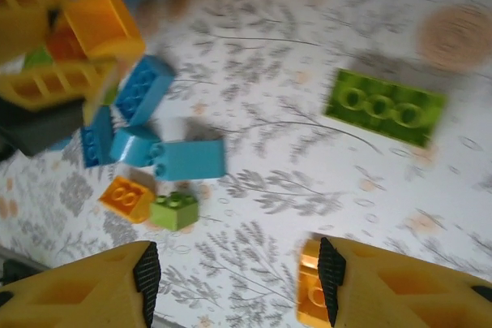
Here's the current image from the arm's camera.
how do i move the hand so it points straight at the flat green lego near (387, 109), left/right and up/down
Give it in millimetres. No need to be exact. Format: JSON Use signs: + is right and up. Answer: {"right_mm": 89, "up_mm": 6}
How far is the orange lego near (310, 299) in front of your fingers, counting only the direction they point in millimetres? No need to be exact. Format: JSON Answer: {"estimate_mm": 80}
Does the robot need to move its hand up or down, as its camera sees things, to point at the orange lego near (310, 299)? Format: JSON Answer: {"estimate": "down"}
How much reach is still needed along the approach axis to get level with the flat green lego near (387, 109) in millimetres? No need to be exact. Format: JSON Answer: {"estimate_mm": 104}
Is the orange lego near (310, 299) right of the gripper or left of it? Format: JSON Answer: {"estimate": "right"}
